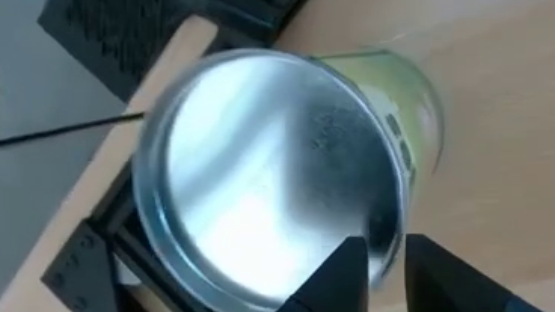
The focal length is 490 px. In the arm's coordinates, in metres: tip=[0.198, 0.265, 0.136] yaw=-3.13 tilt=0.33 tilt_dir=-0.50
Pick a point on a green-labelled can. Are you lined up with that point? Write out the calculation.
Green-labelled can: pixel (288, 175)
Where the gripper would land: (429, 179)
Offset right in the image ≈ -0.028 m
Offset up in the image ≈ 0.015 m
Image right, in the arm's axes = (cos(yaw), sin(yaw)) = (cos(-3.13), sin(-3.13)) = (-1.000, -0.012)
Image up, in the arm's axes = (-sin(yaw), cos(yaw)) = (0.012, -1.000)
Move = offset right × image right + offset up × image up = -0.028 × (-1.000, -0.012) + 0.015 × (0.012, -1.000) = (0.028, -0.015) m
Target = tip + move = (0.198, 0.265) + (0.028, -0.015) = (0.226, 0.250) m
Length of the move = √(0.028² + (-0.015)²) = 0.032 m
Lined up (within 0.02 m)? 0.032 ≥ 0.02, so no
